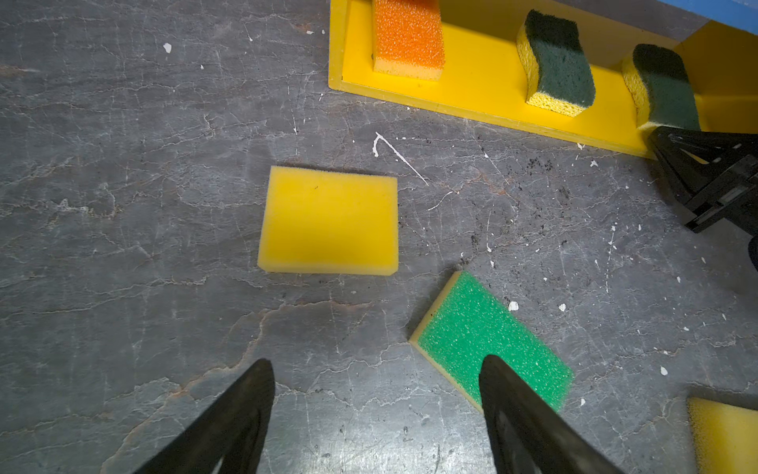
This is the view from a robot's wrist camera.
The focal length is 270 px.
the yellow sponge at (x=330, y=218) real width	9.7 cm
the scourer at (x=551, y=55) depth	28.7 cm
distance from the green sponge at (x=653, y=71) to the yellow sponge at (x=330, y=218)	42.7 cm
